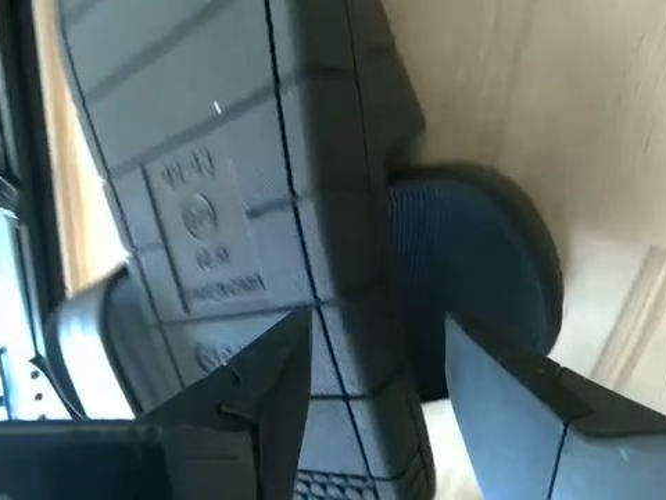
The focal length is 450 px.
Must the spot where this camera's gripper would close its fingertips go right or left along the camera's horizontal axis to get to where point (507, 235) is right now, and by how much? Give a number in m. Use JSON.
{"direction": "right", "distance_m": 0.042}

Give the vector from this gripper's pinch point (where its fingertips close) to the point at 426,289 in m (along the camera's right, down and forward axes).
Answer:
(0.020, -0.006, 0.048)

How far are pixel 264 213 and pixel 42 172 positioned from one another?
0.23 m

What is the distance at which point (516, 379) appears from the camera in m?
0.07

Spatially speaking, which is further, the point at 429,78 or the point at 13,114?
the point at 13,114

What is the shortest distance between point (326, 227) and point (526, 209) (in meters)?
0.07

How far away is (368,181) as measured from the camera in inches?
4.88

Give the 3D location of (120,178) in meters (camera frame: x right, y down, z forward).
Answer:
(-0.073, -0.025, 0.156)

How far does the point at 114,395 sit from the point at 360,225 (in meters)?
0.14

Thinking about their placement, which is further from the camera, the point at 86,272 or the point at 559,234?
the point at 86,272

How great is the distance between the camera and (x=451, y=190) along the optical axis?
0.14 meters

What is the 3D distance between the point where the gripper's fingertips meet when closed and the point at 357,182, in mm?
41

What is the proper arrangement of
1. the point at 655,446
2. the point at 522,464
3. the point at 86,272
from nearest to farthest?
the point at 655,446
the point at 522,464
the point at 86,272

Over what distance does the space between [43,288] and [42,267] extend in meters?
0.01

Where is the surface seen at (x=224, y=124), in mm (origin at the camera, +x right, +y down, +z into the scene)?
(-30, -34, 124)

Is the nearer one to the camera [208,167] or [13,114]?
[208,167]

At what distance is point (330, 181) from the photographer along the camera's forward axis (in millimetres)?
116

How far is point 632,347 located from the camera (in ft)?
0.51

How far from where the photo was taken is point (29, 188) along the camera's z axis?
28.1 cm

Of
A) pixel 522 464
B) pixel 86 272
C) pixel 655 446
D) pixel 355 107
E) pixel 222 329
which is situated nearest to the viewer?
pixel 655 446

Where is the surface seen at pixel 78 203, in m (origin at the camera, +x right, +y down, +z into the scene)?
(-0.159, -0.029, 0.283)

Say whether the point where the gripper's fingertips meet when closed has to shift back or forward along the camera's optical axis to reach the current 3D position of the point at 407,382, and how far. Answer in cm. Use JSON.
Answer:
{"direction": "forward", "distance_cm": 2.8}

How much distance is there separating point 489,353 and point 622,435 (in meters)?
0.03

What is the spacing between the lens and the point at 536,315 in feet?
0.47

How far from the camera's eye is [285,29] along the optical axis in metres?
0.11

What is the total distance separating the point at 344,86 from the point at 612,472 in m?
0.10

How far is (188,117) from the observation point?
0.432 ft
